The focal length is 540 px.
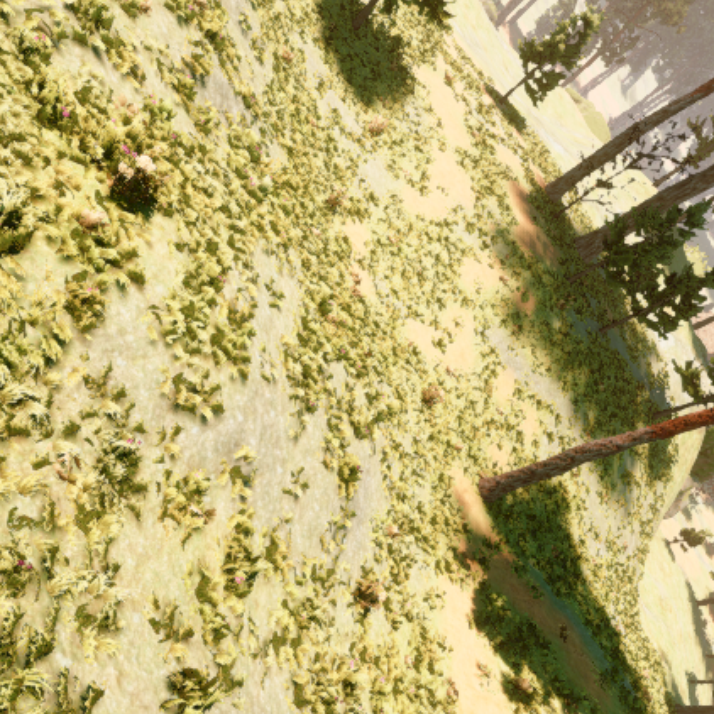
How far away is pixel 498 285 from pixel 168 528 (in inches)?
768

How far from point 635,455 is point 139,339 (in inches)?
1124

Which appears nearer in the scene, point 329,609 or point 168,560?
point 168,560

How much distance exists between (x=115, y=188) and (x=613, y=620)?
76.3 ft

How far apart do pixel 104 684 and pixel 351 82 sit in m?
23.5

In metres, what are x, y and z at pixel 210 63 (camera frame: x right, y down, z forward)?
(-2.94, -5.84, 11.46)

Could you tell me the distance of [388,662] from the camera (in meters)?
11.4

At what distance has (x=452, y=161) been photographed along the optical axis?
25212 mm

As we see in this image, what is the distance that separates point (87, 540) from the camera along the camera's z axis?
17.0 feet

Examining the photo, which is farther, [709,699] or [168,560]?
[709,699]

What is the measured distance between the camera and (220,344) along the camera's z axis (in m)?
7.94

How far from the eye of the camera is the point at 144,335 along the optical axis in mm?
6853

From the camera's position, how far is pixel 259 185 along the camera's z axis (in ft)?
38.9

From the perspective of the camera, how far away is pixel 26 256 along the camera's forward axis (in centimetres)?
569

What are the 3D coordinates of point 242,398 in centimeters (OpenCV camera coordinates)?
(-176, 66, 830)

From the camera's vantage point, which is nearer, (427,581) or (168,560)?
(168,560)

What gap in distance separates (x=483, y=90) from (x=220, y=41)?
2333 cm

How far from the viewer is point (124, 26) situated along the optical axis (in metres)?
9.49

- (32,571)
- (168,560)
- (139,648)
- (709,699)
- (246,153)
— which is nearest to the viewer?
(32,571)

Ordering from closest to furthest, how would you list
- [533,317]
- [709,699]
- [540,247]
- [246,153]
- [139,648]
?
[139,648] → [246,153] → [533,317] → [540,247] → [709,699]

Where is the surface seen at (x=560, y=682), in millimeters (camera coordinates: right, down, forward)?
(5788, 9253, 14593)

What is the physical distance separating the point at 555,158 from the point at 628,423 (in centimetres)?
1869

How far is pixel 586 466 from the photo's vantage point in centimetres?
2420
